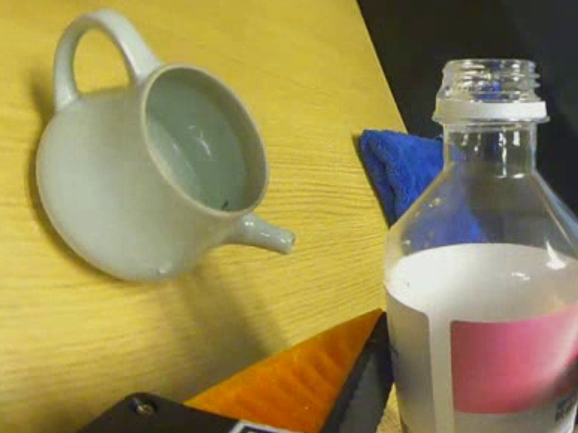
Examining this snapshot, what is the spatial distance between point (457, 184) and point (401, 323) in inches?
1.71

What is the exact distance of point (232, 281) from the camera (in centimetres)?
24.9

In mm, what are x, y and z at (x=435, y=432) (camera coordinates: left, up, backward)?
(-33, -71, -120)

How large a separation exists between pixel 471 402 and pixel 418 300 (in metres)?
0.034

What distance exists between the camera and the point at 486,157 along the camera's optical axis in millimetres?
109

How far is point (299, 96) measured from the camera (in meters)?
0.401

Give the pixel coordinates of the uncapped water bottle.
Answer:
[490,281]

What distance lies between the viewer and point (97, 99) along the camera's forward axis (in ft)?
0.537

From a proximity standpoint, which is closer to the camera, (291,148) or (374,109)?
(291,148)

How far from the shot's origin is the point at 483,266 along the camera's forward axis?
10.3 centimetres

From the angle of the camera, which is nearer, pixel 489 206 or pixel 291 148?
pixel 489 206

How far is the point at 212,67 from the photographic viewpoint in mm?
318

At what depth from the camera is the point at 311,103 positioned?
413mm

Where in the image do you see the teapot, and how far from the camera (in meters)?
[151,167], 0.147 meters

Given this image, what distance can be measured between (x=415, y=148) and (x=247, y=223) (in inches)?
12.77

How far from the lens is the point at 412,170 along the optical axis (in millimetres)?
435

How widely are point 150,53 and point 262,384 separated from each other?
0.133 m

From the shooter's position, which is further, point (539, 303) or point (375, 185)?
point (375, 185)

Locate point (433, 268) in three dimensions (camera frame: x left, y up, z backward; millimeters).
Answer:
(-33, -14, -109)
